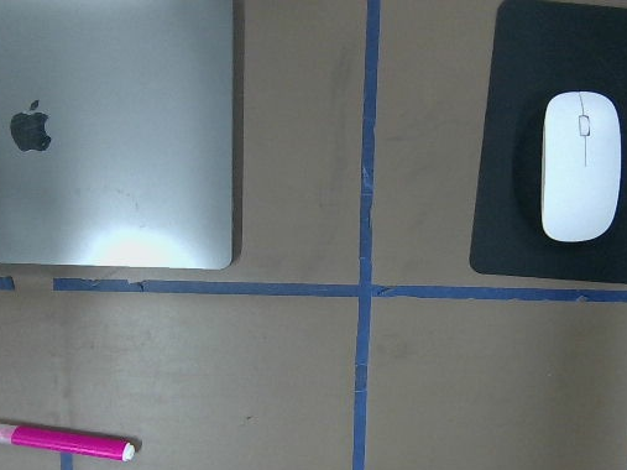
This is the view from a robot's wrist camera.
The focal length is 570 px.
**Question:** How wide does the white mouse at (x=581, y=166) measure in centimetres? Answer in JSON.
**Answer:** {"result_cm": 5.9}

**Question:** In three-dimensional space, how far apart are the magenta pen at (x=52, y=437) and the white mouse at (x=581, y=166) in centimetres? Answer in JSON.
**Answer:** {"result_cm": 47.1}

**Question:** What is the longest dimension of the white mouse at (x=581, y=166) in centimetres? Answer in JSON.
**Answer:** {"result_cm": 11.2}

